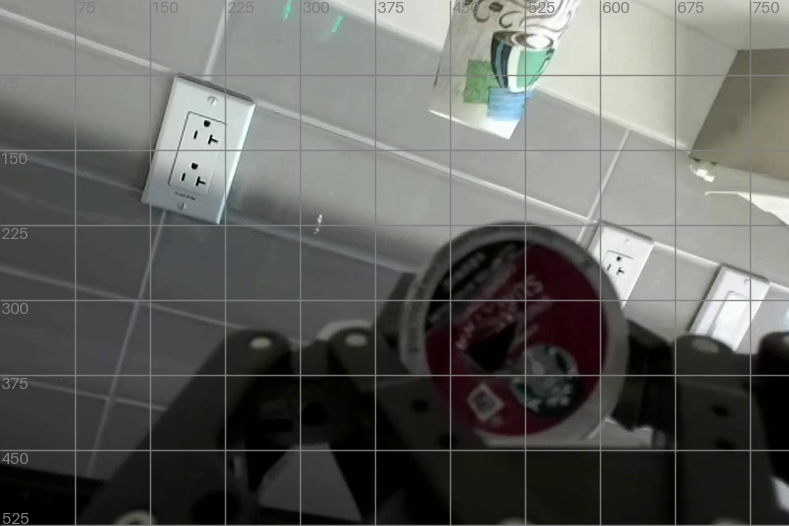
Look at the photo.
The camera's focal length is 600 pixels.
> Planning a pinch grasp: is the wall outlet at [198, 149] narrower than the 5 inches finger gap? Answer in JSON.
{"value": true}
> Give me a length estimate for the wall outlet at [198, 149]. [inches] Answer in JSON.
{"value_in": 4.5}
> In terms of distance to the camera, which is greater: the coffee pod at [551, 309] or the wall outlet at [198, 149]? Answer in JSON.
{"value": "wall outlet"}
